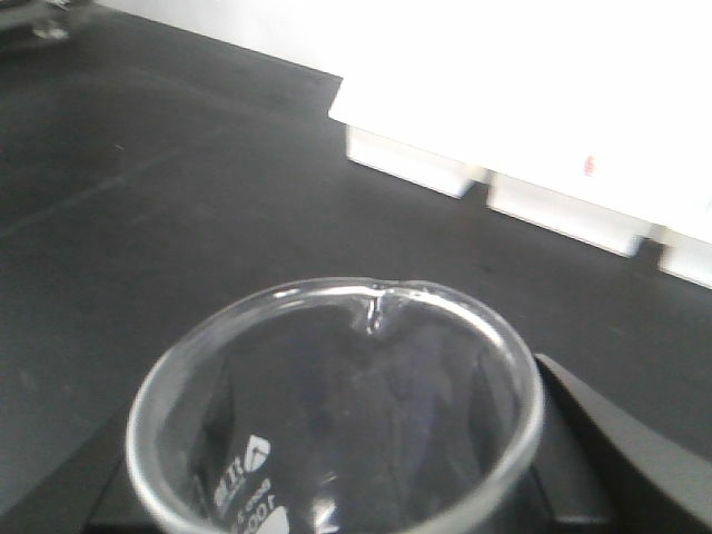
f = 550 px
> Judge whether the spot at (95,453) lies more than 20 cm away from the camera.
No.
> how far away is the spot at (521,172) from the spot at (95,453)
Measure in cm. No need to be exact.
About 45 cm.
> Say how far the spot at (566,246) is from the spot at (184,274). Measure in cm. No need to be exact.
About 34 cm.
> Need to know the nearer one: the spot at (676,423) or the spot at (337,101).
The spot at (676,423).
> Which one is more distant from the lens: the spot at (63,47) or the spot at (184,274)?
The spot at (63,47).
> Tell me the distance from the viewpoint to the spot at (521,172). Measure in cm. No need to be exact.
About 48 cm.
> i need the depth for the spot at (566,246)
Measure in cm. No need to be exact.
About 51 cm.
